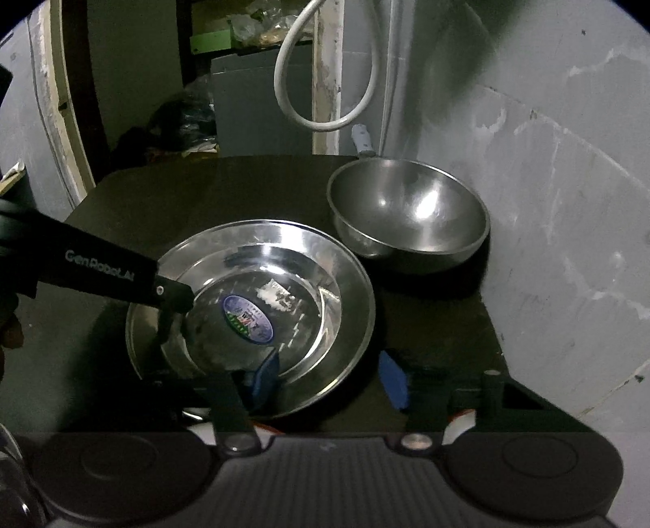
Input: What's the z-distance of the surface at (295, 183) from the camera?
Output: Maybe 0.329 m.
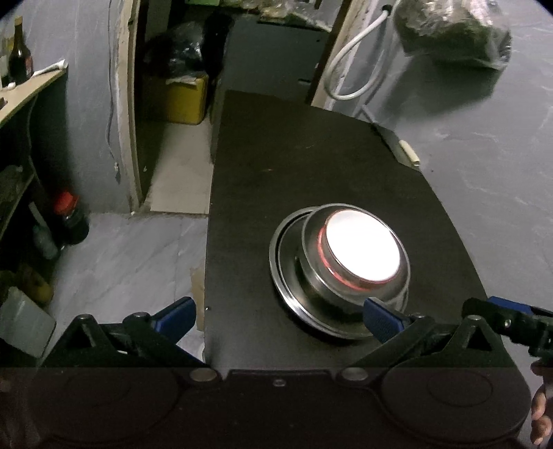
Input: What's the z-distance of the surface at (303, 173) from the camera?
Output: Maybe 0.405 m.
